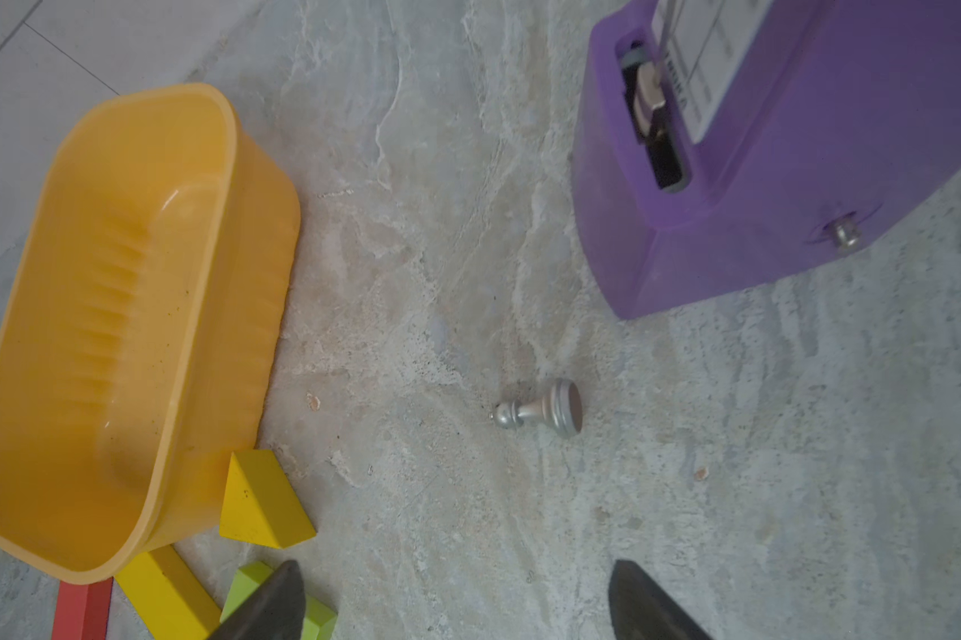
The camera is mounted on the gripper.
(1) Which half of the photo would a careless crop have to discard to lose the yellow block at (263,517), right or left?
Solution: Left.
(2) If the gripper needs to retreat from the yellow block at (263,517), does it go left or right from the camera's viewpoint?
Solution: Right.
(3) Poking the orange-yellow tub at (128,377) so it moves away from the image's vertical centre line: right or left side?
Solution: Right.
